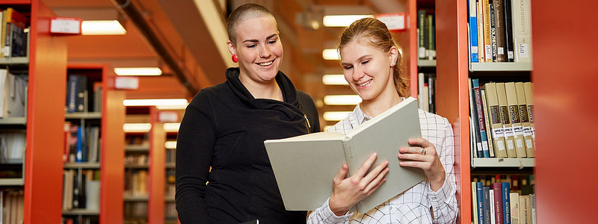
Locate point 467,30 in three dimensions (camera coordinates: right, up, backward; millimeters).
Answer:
(567, 273, -2217)

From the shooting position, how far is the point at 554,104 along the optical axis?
1580mm

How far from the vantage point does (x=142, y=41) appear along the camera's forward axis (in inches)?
332

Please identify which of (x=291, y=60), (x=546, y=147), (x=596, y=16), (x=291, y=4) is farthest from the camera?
(x=291, y=60)

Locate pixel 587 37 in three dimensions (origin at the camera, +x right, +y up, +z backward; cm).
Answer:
(62, 16, -142)

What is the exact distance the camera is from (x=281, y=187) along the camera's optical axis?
1748mm

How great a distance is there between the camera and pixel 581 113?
145 cm

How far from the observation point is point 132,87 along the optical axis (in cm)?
580

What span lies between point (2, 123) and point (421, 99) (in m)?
2.33

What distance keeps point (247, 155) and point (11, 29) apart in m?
2.43

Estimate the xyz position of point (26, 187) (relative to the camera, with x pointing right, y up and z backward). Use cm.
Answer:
(-153, -42, -370)

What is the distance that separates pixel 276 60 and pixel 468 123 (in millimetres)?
644

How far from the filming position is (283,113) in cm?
208

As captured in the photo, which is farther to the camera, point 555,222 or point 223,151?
point 223,151

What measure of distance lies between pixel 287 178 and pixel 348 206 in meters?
0.18

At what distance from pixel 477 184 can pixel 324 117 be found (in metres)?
13.1

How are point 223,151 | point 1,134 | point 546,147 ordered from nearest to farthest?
point 546,147, point 223,151, point 1,134

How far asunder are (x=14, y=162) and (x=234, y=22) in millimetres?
2426

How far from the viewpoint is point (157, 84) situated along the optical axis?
10.7m

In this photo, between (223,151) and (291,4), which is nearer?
(223,151)

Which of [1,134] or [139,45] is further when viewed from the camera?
[139,45]

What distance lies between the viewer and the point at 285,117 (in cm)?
208

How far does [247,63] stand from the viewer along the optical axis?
2.07 meters
